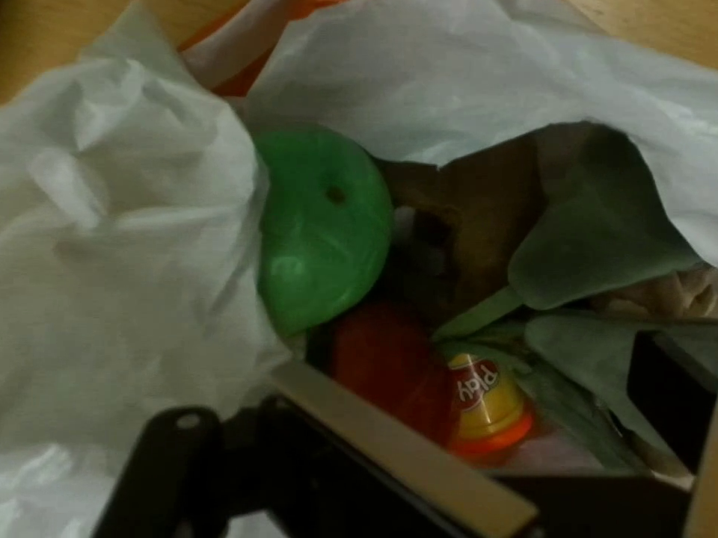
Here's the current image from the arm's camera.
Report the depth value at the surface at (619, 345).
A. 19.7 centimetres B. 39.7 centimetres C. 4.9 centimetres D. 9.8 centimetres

A

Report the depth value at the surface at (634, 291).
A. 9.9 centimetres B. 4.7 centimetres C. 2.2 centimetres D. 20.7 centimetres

D

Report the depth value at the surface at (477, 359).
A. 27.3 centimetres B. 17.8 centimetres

A

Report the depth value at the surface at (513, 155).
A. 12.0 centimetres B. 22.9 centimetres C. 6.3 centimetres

B

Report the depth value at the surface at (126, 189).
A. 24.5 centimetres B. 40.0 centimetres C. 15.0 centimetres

C

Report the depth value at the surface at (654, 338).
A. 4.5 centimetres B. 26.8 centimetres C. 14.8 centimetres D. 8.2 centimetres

C

